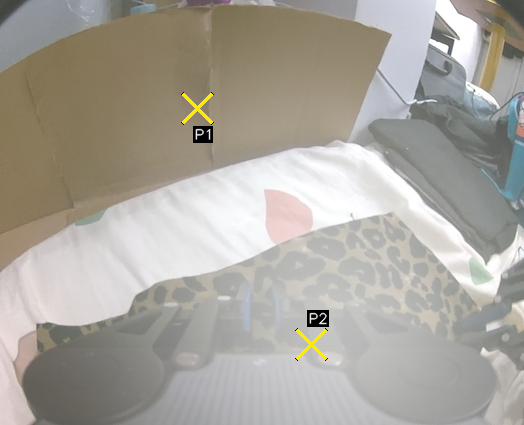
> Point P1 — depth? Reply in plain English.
Depth: 254 mm.
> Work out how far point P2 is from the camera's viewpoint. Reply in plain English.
It's roughly 64 mm from the lens.
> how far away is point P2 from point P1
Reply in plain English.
They're about 273 mm apart.
